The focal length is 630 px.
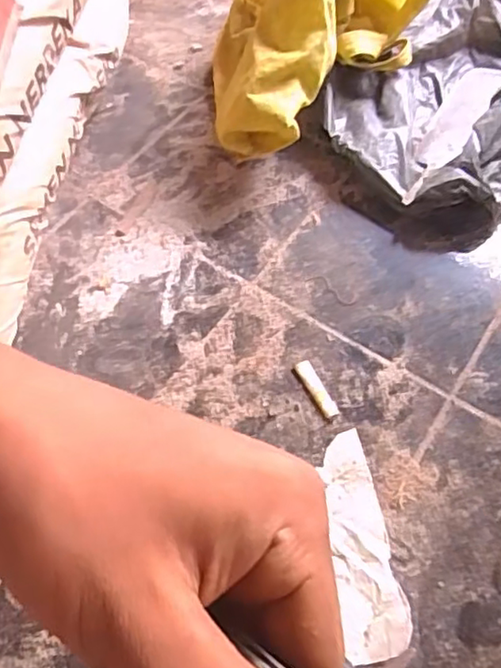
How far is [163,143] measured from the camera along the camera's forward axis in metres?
0.686

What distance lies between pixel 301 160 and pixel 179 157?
0.434ft

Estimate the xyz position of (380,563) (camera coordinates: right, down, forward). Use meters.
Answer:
(0.092, 0.164, 0.449)

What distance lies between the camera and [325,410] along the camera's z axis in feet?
1.678

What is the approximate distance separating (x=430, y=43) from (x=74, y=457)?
726mm

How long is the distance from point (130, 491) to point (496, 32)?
2.551ft

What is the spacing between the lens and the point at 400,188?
1.969ft

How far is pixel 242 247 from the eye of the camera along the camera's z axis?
0.606 meters

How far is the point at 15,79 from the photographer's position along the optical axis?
45.4cm

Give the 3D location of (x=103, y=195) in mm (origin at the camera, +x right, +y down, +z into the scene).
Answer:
(-153, -145, 650)

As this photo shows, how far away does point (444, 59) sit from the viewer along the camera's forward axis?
732mm

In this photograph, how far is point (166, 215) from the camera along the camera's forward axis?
632 mm

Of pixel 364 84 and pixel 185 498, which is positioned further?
pixel 364 84

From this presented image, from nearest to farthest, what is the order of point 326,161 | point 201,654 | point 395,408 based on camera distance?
point 201,654 < point 395,408 < point 326,161

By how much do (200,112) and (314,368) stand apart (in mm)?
355

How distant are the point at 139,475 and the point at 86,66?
1.911 feet

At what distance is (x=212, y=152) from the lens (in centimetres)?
68.9

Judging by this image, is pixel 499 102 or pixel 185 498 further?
pixel 499 102

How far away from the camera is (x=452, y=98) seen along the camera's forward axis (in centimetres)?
70.2

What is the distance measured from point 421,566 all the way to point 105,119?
568mm

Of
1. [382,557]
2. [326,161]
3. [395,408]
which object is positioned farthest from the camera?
[326,161]

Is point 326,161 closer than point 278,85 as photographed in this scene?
No

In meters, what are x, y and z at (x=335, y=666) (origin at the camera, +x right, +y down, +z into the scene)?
(0.021, 0.083, 0.159)
